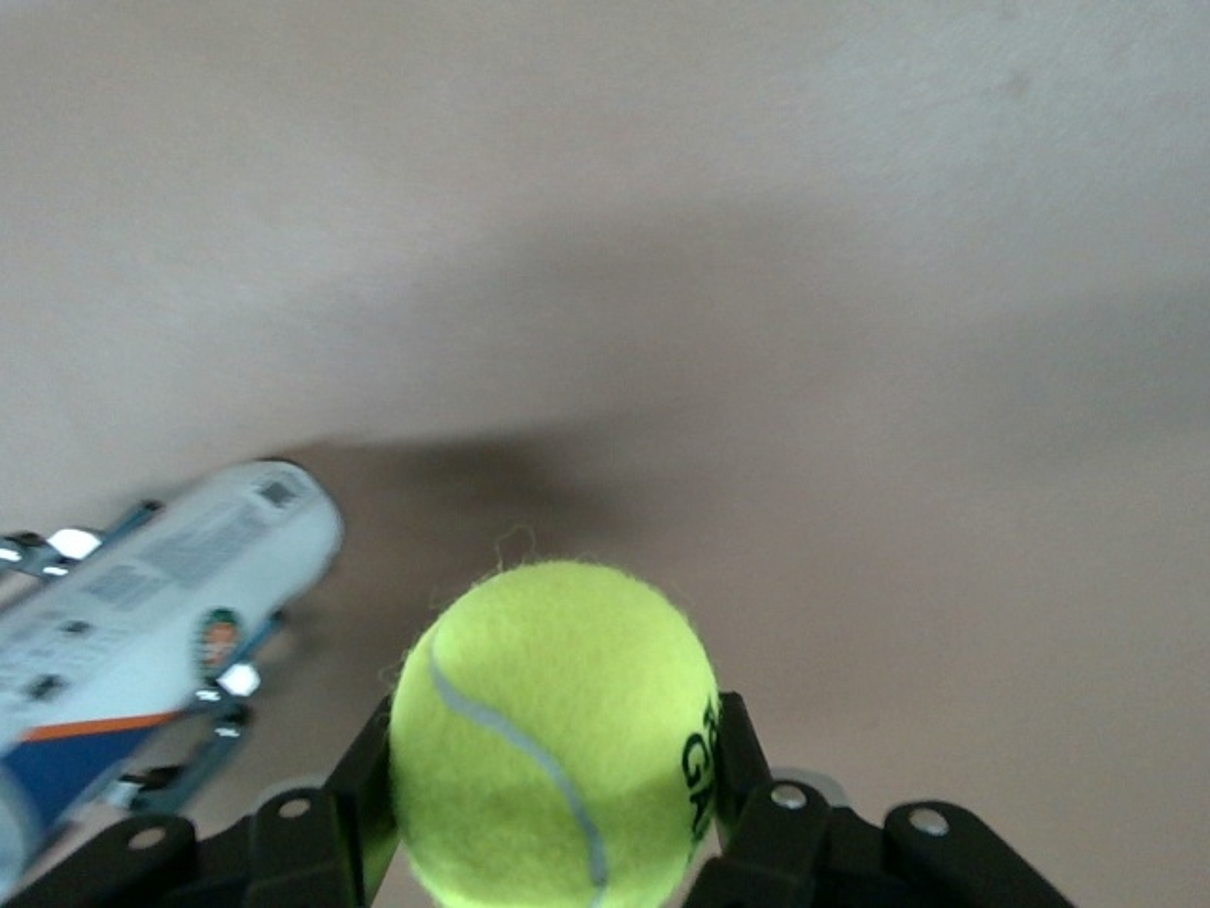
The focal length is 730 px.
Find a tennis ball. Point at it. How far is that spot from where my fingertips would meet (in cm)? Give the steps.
Where the fingertips would meet: pixel (561, 723), depth ≈ 16.4 cm
Tennis ball: pixel (556, 704), depth ≈ 11.7 cm
Forward = object depth − fingertip depth = 11.7 − 16.4 = -4.7 cm
Right of the fingertips ≈ 0.2 cm
Down from the fingertips ≈ -2.0 cm
Distance = √(forward² + right² + down²) = √((-4.7)² + 0.2² + (-2.0)²) = 5.1 cm
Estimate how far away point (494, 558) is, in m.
0.381
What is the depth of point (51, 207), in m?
0.359
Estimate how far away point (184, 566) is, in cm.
28.9
